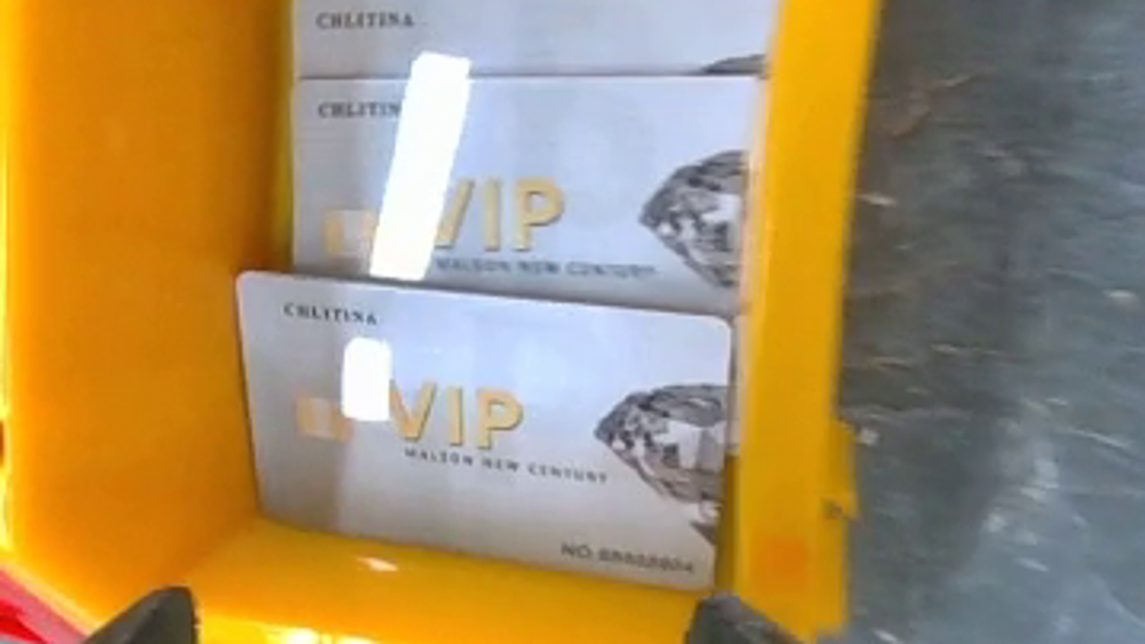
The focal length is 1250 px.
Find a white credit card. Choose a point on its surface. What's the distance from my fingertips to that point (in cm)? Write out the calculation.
Where the fingertips would meet: at (435, 621), depth ≈ 14.9 cm
White credit card: at (505, 428), depth ≈ 22.6 cm
Forward = object depth - fingertip depth = 22.6 - 14.9 = 7.7 cm
Right of the fingertips ≈ 1.1 cm
Down from the fingertips ≈ -2.6 cm
Distance = √(forward² + right² + down²) = √(7.7² + 1.1² + (-2.6)²) = 8.2 cm
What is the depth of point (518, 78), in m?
0.21
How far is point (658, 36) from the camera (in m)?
0.20
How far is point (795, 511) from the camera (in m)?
0.15
